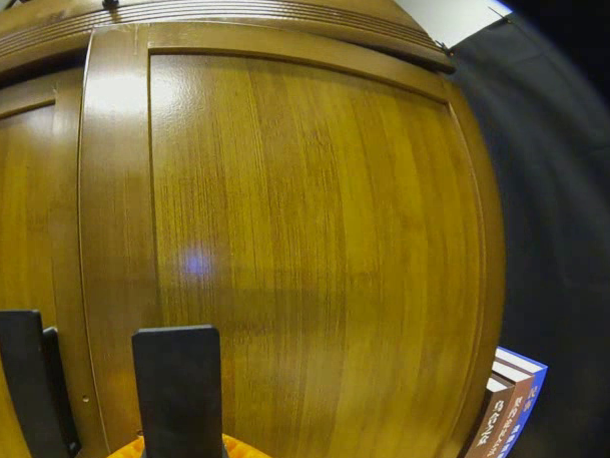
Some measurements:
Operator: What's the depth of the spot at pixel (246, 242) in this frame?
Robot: Around 15.5 cm.
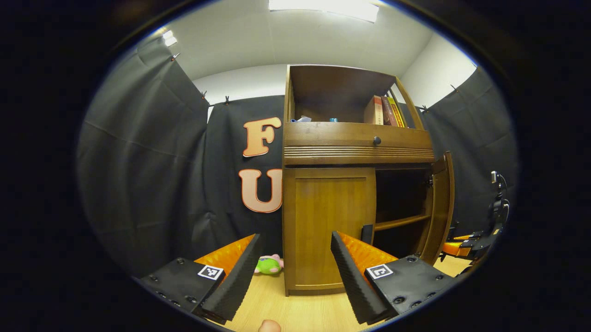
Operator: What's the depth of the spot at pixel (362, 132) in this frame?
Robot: Around 42.6 cm.
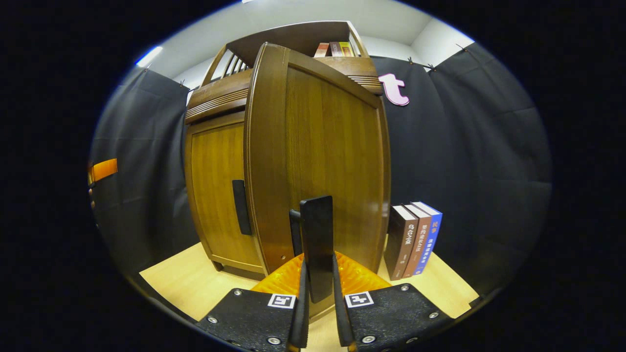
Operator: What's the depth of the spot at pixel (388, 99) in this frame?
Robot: Around 77.4 cm.
